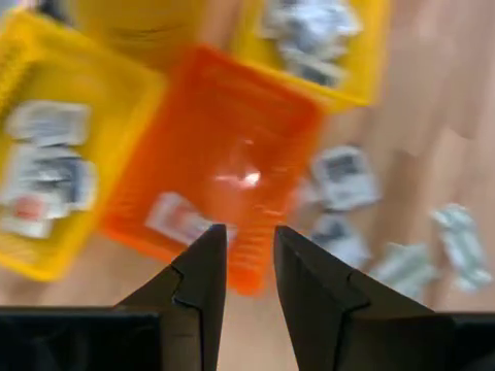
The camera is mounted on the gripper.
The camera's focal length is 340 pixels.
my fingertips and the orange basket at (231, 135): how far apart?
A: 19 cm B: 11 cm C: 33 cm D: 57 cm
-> A
